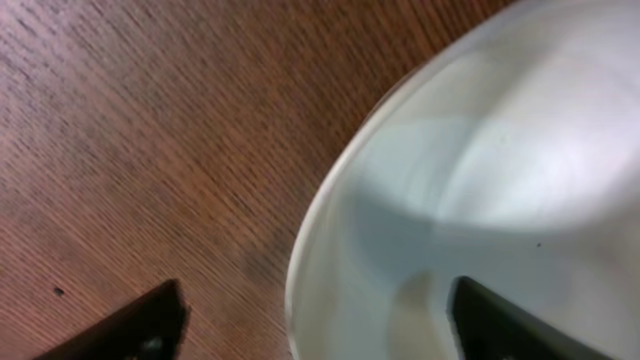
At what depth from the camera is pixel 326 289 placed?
0.351 feet

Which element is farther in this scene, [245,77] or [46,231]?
[46,231]

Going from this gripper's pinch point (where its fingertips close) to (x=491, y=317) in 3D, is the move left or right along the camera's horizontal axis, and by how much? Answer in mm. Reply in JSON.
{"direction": "right", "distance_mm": 40}

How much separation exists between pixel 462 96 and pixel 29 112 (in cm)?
12.3

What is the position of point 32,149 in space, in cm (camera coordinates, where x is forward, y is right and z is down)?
(9.8, -8.8, -1.0)

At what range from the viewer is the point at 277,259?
11.4 centimetres

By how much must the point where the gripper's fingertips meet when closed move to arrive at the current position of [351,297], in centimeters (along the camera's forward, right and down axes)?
(1.7, 1.1, 0.7)

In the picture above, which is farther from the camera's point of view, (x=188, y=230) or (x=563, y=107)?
(x=188, y=230)

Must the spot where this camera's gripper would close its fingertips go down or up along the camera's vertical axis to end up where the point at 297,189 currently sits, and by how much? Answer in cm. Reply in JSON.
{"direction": "up", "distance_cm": 3.1}

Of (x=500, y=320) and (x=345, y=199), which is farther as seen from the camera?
(x=345, y=199)

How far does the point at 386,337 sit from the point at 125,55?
0.406 feet

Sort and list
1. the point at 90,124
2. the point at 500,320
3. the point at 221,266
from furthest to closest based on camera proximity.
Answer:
the point at 221,266
the point at 90,124
the point at 500,320

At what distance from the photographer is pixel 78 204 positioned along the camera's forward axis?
0.348 feet

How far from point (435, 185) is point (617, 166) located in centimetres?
5.2

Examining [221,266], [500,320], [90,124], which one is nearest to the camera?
[500,320]

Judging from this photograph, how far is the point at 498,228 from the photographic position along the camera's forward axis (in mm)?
105

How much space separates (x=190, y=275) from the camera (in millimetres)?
118

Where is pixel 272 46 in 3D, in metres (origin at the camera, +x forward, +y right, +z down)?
(0.083, -0.013, -0.035)

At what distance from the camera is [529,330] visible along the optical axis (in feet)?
0.206

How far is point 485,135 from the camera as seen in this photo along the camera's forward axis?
0.092m

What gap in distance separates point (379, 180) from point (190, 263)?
0.239 ft

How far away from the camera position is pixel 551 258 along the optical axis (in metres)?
0.110

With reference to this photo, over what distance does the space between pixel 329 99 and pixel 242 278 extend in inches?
2.82

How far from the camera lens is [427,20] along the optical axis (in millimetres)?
80

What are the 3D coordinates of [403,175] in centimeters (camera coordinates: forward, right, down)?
(9.8, 2.5, -0.2)

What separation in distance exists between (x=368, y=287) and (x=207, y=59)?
8.8 cm

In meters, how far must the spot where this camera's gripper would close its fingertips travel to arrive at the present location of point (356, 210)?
0.028
